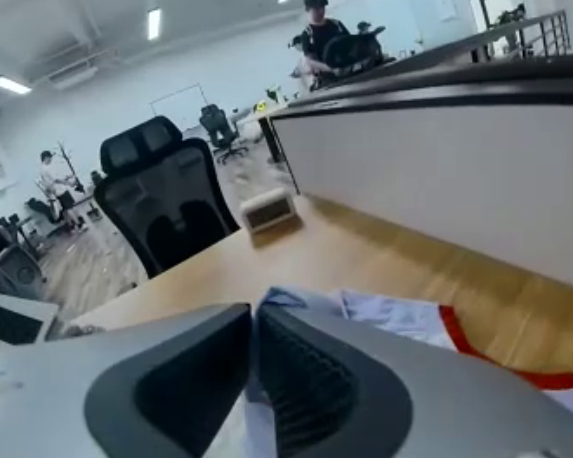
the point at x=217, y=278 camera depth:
56 cm.
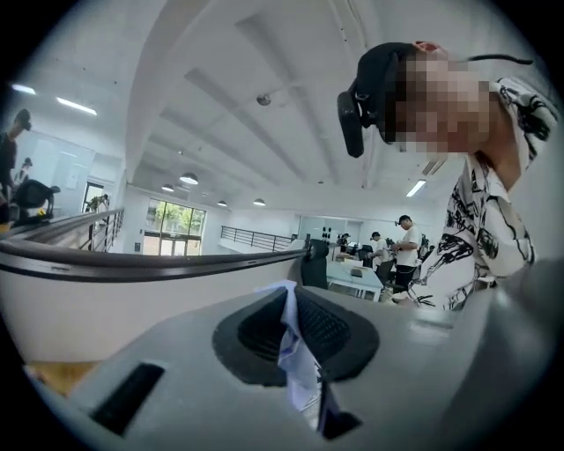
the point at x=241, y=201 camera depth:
669 cm.
